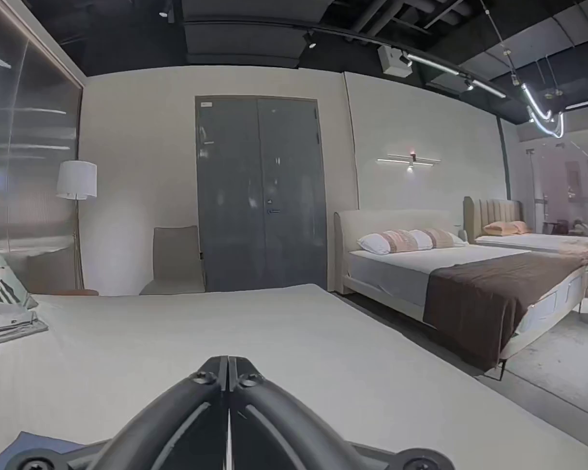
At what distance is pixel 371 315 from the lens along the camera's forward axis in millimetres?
2396

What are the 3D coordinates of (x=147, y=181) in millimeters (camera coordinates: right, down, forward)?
(-1525, -578, 2572)

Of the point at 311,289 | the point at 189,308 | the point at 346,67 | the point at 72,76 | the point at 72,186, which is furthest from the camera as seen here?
the point at 346,67

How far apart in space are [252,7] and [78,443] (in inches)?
113.72

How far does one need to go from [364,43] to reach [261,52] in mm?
1697

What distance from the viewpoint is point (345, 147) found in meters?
3.26

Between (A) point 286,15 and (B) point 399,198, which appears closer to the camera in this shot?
(A) point 286,15

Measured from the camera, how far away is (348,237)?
3032 mm

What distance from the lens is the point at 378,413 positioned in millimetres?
437

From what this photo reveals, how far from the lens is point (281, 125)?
9.885 ft

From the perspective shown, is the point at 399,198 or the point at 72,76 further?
the point at 399,198

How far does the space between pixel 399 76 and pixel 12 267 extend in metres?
4.96

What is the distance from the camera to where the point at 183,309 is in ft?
3.39

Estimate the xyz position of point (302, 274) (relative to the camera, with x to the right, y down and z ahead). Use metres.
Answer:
(0.103, 0.453, 3.153)

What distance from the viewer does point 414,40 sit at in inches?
137.20

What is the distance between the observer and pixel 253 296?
125.3 centimetres

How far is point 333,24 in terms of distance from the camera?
306.0 centimetres

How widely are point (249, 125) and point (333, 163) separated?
1.07 meters

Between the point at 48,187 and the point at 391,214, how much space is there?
368.6cm

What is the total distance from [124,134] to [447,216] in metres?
4.25

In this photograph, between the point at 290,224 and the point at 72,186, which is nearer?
the point at 72,186

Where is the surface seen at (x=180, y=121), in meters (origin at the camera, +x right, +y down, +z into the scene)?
(-1.194, -1.266, 2.667)

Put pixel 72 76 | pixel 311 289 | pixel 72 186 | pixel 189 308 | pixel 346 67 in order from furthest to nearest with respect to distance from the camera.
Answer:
1. pixel 346 67
2. pixel 72 76
3. pixel 72 186
4. pixel 311 289
5. pixel 189 308
